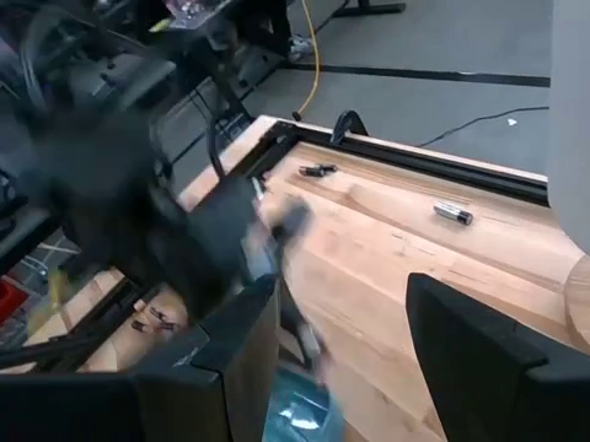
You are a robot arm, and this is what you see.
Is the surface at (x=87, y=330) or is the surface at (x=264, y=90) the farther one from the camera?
surface at (x=264, y=90)

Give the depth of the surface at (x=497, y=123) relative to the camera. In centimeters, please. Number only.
178

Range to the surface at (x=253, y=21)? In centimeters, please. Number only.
291

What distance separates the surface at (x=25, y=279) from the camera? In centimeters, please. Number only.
233

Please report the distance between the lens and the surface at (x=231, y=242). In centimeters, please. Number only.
24

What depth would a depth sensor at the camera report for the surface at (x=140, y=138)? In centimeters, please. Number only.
24

